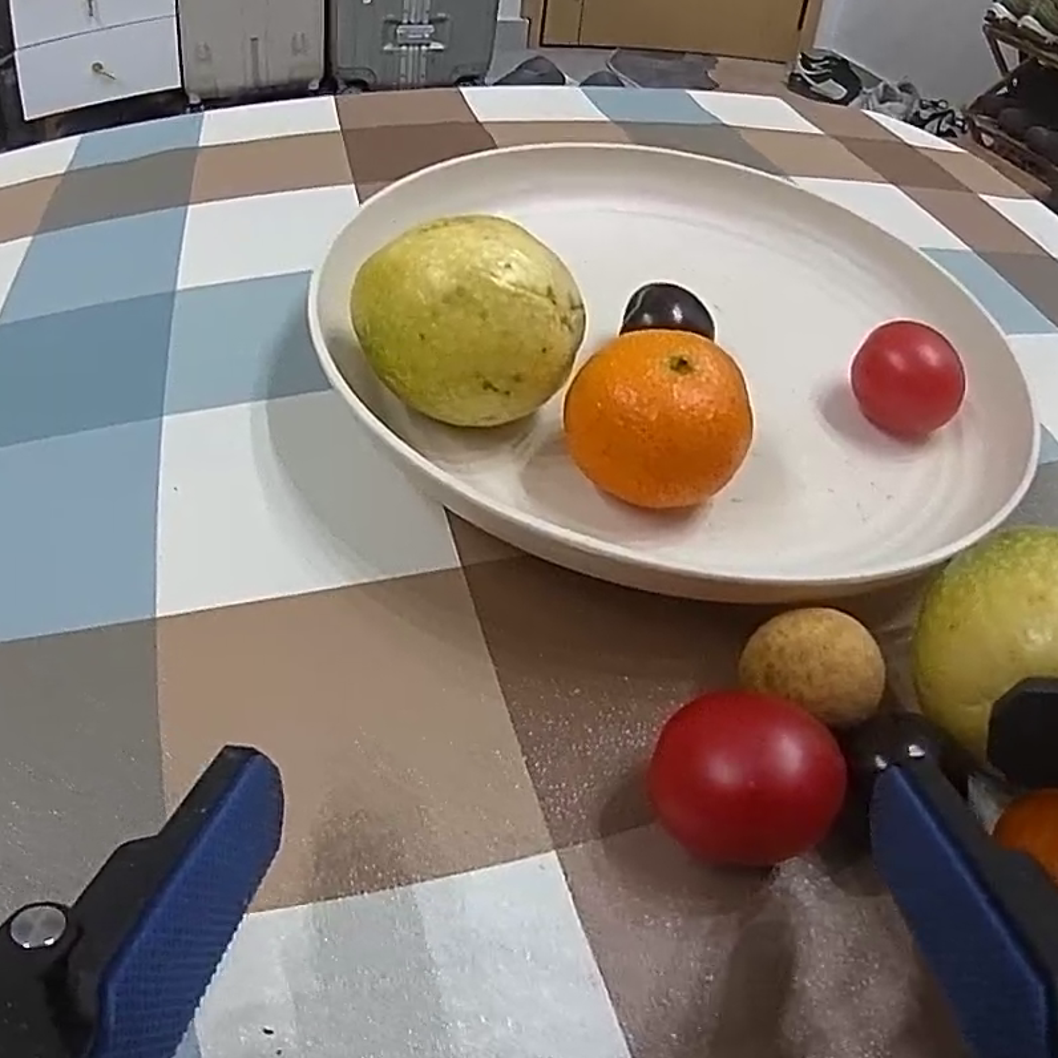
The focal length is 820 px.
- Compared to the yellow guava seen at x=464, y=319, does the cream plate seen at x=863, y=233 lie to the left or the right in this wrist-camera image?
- right
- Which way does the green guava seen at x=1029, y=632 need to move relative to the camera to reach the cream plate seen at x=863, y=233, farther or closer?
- farther
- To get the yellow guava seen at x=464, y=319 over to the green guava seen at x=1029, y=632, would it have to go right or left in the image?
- right
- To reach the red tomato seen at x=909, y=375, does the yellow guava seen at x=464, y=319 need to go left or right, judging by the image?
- right
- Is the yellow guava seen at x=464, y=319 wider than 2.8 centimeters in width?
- yes
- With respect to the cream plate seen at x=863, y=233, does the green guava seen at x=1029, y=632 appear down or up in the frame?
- down
